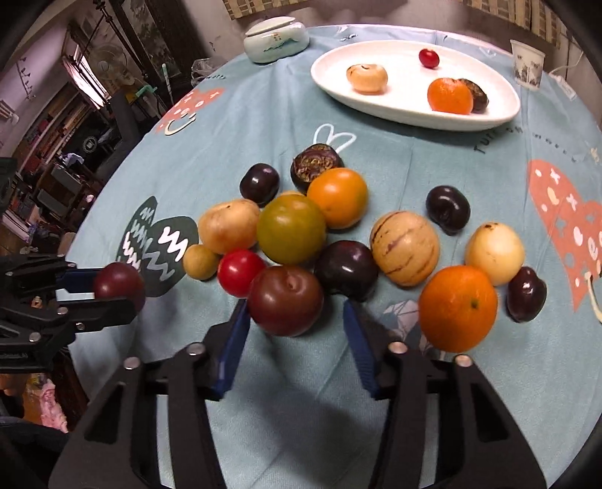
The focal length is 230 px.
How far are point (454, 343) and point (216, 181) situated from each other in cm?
22.5

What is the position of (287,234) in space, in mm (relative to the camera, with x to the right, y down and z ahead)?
(-5, -5, 111)

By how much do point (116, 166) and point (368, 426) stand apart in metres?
2.147

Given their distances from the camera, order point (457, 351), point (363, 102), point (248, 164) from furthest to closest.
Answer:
point (248, 164)
point (363, 102)
point (457, 351)

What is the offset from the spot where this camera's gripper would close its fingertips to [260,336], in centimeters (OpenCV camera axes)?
(-2.4, 1.9, 0.3)

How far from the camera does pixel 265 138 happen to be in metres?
0.216

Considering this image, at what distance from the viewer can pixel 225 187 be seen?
20.2 centimetres

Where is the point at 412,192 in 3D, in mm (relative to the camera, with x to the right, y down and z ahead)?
(80, -38, 145)

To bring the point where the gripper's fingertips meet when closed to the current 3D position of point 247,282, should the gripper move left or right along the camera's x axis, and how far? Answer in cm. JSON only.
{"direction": "left", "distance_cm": 2.9}

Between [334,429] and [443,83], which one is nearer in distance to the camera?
[334,429]

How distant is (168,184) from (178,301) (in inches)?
5.90

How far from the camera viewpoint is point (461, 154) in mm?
147

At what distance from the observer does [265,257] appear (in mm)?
156

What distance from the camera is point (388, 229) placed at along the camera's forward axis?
4.19 inches

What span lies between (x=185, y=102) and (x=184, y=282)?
1.256 ft

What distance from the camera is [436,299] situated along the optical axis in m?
0.091

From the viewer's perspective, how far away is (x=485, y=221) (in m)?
0.120

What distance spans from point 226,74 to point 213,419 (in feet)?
1.817

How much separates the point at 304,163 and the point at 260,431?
0.601ft

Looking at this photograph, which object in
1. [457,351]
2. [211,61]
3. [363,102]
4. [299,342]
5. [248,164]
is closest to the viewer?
[457,351]

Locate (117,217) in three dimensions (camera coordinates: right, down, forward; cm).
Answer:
(-25.2, -4.0, 25.0)

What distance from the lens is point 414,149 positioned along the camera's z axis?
15.9 cm

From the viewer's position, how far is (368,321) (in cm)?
9.1

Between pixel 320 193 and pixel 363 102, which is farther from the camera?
pixel 363 102

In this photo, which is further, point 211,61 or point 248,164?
point 211,61

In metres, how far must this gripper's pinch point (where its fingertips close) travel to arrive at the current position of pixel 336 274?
0.032

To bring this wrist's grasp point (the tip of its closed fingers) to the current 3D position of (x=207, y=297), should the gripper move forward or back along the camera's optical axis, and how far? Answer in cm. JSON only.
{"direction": "forward", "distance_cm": 2.6}
